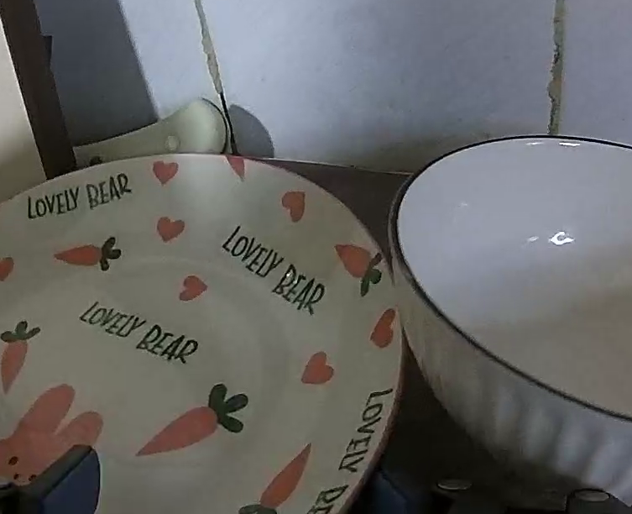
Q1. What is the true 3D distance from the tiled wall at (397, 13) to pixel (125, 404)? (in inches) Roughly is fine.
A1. 7

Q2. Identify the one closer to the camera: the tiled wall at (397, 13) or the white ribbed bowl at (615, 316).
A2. white ribbed bowl

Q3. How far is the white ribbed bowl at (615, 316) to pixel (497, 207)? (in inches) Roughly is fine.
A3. 2

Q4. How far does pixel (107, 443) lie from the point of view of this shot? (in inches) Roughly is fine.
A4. 7

